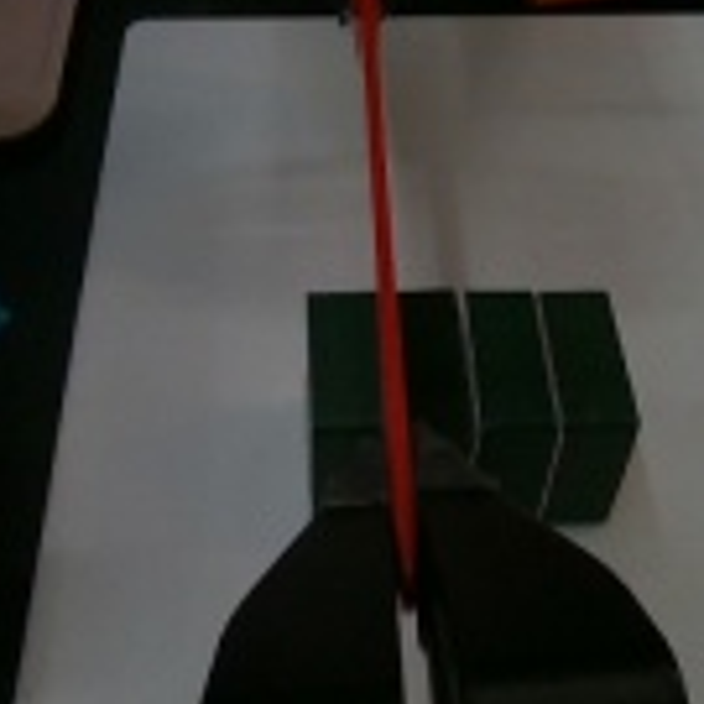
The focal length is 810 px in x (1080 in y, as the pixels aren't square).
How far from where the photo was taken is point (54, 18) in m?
0.348

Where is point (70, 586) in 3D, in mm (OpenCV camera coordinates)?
(-75, 47, 218)

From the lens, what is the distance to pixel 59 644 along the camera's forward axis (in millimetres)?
210

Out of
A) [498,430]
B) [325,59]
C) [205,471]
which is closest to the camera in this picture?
[498,430]

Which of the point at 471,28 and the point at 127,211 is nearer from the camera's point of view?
the point at 127,211

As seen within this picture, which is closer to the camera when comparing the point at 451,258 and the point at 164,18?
the point at 451,258

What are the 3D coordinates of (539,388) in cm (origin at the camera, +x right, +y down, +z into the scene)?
(4.8, 0.7, 20.5)

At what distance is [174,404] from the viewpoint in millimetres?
250

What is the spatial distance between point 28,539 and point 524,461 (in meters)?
0.137

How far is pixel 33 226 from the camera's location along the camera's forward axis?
0.960ft

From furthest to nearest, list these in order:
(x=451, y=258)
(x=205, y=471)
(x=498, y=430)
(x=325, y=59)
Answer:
(x=325, y=59) → (x=451, y=258) → (x=205, y=471) → (x=498, y=430)

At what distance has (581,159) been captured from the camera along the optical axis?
30.9 centimetres

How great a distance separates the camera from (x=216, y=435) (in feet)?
0.798

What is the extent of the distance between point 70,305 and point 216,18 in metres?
0.134

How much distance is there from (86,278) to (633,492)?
186 millimetres

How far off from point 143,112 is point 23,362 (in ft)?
0.330

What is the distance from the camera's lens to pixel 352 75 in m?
0.335

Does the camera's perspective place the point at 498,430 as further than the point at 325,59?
No

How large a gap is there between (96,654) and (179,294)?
3.86 inches

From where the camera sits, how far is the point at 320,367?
204mm

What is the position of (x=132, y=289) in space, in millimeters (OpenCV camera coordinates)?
(-74, -16, 275)

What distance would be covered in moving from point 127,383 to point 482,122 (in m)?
0.159

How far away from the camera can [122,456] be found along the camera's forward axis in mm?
240
